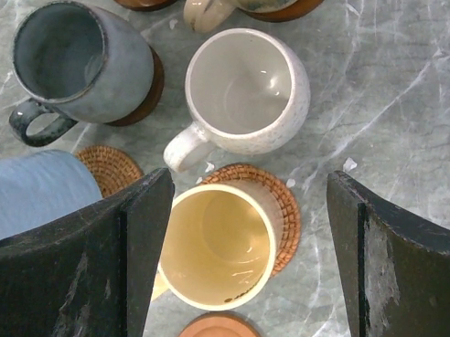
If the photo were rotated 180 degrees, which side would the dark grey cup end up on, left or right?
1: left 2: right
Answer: 2
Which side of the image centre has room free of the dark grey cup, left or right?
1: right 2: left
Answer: 1
